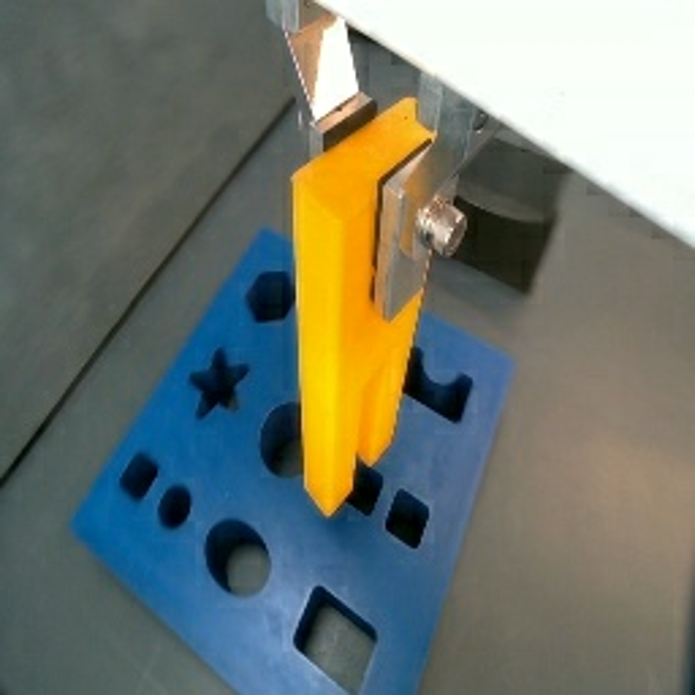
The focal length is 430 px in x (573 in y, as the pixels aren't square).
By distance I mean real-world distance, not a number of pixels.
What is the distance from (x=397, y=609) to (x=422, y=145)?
7.95 inches

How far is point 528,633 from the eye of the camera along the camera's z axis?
0.932 ft

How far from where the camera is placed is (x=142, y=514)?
0.919 ft

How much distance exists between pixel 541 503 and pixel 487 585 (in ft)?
0.212

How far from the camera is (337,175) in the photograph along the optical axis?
4.77 inches

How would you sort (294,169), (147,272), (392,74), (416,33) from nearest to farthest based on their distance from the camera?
(416,33) → (147,272) → (294,169) → (392,74)

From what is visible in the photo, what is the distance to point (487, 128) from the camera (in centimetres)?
9.9

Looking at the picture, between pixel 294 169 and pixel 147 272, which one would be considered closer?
pixel 147 272

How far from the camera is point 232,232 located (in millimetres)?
452

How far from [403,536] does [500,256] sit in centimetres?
21.0

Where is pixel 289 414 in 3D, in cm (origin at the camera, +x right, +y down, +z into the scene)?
(-3.7, 3.6, 31.8)

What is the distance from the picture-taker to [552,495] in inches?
12.65

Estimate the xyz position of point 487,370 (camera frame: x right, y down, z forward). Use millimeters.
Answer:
(108, 11, 311)

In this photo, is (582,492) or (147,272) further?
(147,272)

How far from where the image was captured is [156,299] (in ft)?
1.372

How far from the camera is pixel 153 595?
259mm

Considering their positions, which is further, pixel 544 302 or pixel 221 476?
pixel 544 302

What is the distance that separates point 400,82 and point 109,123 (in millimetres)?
343

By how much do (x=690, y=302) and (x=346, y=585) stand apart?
0.370 metres

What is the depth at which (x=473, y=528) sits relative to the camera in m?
0.315

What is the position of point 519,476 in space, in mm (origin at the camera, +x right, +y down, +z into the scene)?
(140, 74, 328)

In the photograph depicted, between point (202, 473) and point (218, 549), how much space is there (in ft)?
0.136

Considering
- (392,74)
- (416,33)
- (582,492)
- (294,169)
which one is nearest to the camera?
(416,33)
